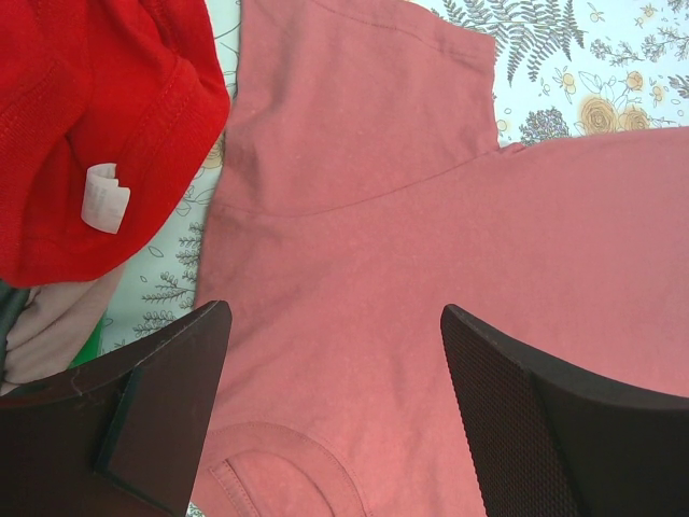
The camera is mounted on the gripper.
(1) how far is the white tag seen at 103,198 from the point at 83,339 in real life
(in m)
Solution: 0.064m
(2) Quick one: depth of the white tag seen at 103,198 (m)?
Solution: 0.164m
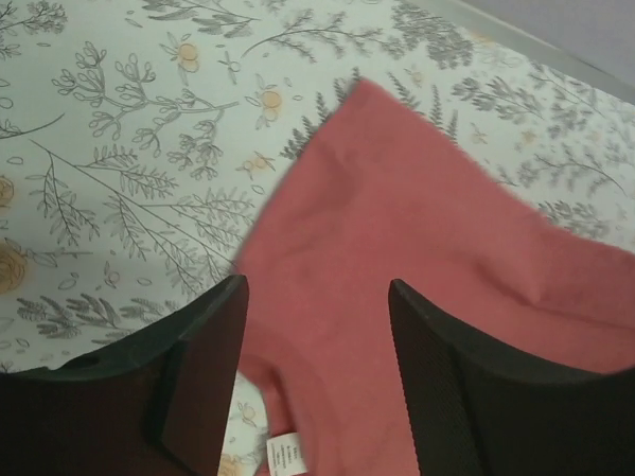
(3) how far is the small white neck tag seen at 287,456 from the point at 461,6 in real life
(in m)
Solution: 0.381m
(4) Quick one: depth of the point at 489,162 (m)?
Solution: 0.354m
